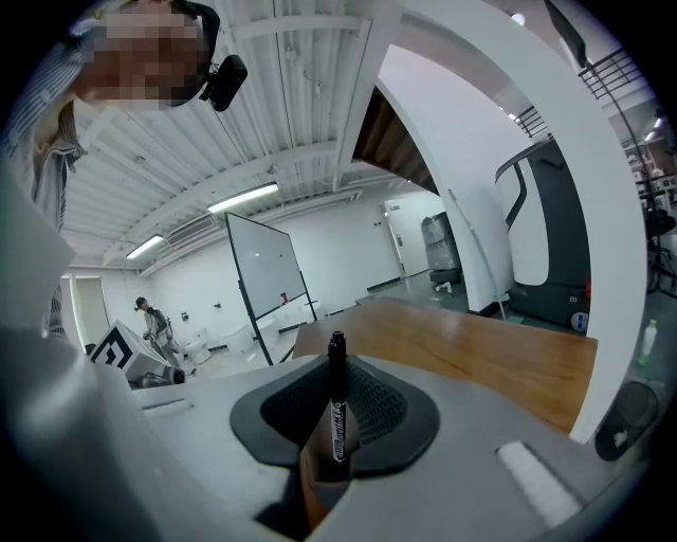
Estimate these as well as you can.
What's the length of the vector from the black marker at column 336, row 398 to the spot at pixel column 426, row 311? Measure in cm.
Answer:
60.0 cm.
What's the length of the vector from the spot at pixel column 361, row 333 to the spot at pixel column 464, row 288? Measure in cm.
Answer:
173.9 cm.
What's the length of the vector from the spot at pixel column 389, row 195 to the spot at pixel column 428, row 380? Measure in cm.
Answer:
426.4 cm.
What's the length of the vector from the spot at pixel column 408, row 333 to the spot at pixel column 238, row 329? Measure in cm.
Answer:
316.9 cm.
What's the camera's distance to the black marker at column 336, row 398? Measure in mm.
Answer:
97 mm.
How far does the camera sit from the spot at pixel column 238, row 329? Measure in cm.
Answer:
265.1 cm.
